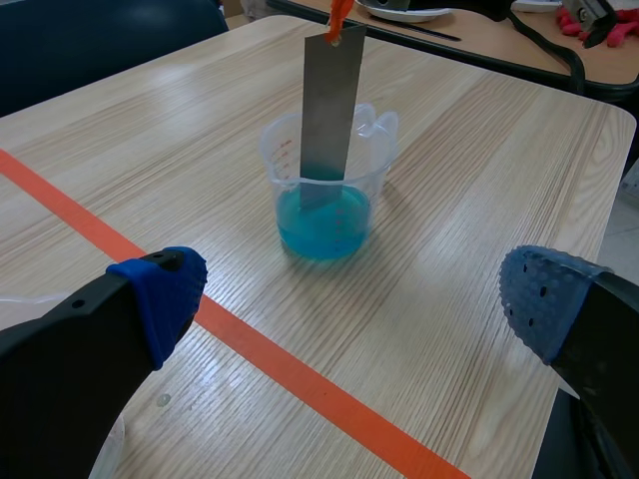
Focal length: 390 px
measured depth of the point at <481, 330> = 26.8 centimetres
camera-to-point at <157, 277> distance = 8.8 centimetres
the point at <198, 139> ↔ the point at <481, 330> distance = 33.5 centimetres
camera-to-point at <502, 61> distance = 58.1 centimetres
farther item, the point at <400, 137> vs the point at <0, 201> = the point at <400, 137>
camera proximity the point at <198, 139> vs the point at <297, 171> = the point at <297, 171>
